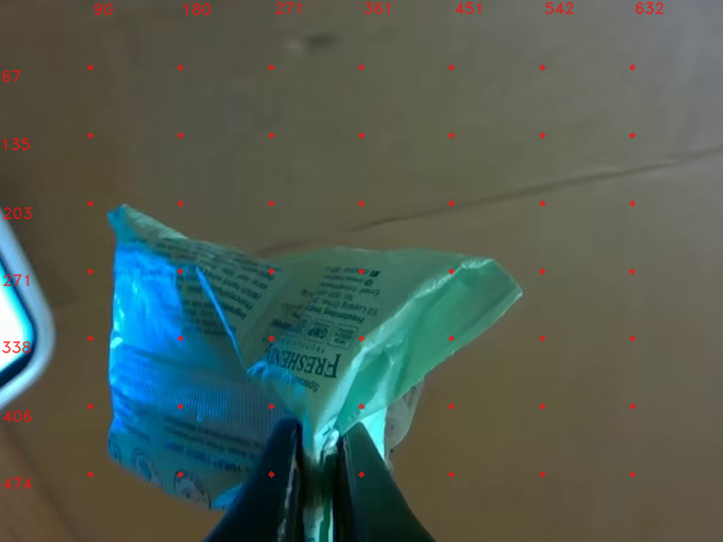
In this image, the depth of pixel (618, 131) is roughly 0.285 m.
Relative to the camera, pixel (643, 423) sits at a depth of 0.368 m.
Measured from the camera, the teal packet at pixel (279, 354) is 0.097 m away.
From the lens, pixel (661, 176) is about 0.298 m away.
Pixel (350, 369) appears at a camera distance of 0.090 m.
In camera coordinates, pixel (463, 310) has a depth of 0.107 m.
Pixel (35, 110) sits 0.235 m from the camera.
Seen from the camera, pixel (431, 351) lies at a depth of 0.106 m.
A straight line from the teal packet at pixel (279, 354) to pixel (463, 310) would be 0.040 m long.
